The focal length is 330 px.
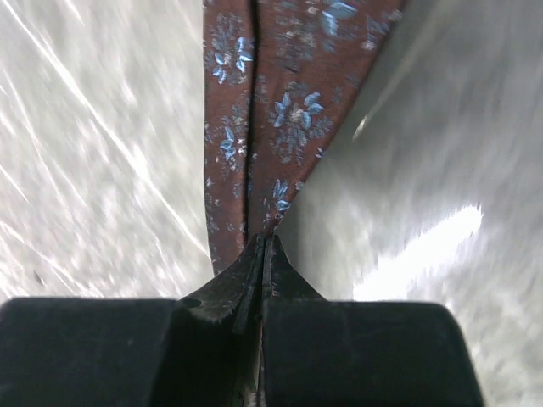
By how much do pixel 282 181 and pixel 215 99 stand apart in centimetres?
5.4

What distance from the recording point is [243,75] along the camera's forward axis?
15.2cm

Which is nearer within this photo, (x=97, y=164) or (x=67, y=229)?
(x=97, y=164)

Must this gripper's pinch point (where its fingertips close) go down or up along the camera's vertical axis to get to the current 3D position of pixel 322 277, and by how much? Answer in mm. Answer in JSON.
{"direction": "down", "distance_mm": 26}

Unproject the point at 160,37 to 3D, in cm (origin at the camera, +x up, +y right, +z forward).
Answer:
(8.6, -6.2, 17.4)

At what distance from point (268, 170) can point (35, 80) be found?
7.51 inches

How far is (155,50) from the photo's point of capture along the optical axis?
0.178 metres

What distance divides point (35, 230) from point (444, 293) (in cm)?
35.2

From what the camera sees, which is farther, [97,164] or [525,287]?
[97,164]

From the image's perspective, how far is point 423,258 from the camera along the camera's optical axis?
0.535 ft

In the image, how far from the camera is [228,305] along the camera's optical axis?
0.074 m

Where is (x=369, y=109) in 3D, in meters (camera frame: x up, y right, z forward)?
(0.040, 0.040, 0.145)

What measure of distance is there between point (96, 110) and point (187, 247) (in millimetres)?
108

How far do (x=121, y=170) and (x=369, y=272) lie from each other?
0.176 metres

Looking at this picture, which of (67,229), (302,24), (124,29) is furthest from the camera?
(67,229)

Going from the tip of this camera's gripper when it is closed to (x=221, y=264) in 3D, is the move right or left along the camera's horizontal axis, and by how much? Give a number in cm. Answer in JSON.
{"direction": "left", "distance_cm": 2.9}

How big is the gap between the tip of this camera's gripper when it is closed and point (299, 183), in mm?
31

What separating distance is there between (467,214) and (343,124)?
2.68 inches

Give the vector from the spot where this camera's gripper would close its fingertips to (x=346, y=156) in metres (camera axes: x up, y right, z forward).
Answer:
(0.040, 0.038, 0.009)

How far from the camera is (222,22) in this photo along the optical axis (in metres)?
0.149

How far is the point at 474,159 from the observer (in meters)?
0.136

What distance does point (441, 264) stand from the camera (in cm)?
16.0

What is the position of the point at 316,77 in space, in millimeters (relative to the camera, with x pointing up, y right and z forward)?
(52, 16, 140)

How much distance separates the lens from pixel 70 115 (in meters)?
0.228

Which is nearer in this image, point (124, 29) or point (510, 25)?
point (510, 25)

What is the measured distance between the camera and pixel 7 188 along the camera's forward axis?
0.307 m

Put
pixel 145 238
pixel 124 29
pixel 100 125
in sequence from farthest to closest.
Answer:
1. pixel 145 238
2. pixel 100 125
3. pixel 124 29
